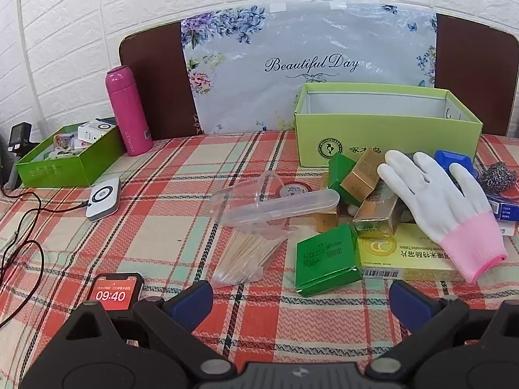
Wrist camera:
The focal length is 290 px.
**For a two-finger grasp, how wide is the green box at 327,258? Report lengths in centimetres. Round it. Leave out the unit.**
6

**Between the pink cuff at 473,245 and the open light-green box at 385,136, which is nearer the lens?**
pink cuff

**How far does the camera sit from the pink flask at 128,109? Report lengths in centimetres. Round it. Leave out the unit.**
49

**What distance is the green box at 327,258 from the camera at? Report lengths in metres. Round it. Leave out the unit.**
0.26

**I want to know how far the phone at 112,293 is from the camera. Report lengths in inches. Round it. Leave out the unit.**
10

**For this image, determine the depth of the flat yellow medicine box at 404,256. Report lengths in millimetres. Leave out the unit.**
269

